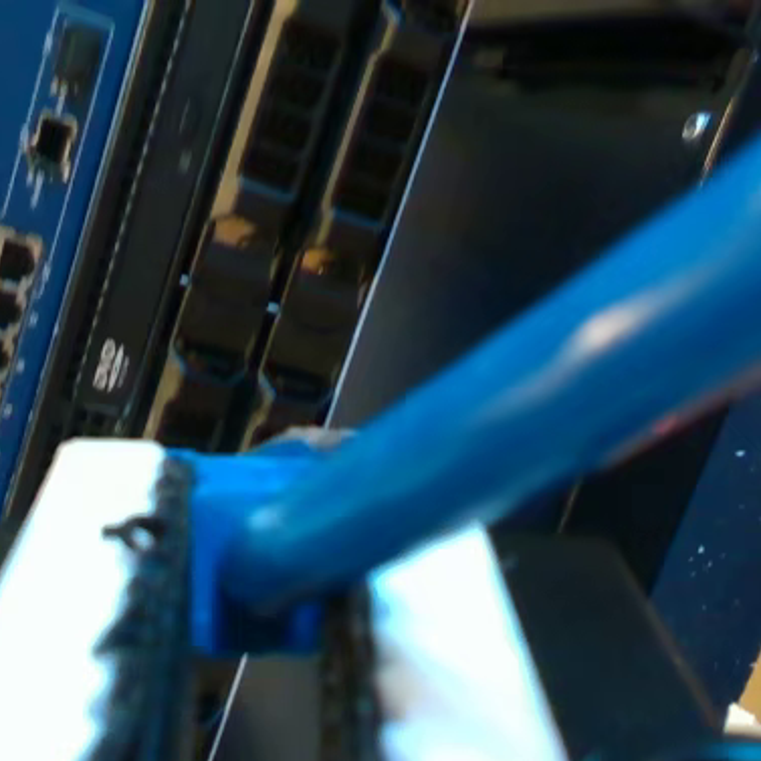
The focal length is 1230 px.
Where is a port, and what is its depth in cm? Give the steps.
Pixel: (59, 130)
Edges: (47, 174), (58, 116)
Apparent size = sqrt((58 - 47)**2 + (174 - 116)**2) = 59 px
Real size ~ 1.6 cm
Distance = focal length * real size / apparent size = 1230 * 1.6 / 59 = 33.4 cm
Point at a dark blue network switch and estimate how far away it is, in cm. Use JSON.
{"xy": [37, 75], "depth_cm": 33.6}
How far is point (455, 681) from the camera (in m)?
0.075
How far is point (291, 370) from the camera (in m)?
0.368
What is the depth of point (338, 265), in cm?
36.1
